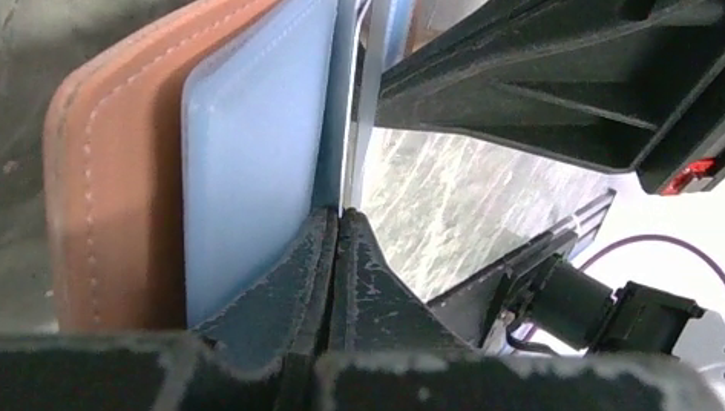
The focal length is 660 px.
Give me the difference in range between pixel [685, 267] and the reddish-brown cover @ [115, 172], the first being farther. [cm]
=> 70.1
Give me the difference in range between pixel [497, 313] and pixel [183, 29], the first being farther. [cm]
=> 41.4
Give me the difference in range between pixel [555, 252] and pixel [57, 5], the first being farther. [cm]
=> 48.9
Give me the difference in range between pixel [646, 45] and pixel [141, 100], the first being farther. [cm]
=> 6.8
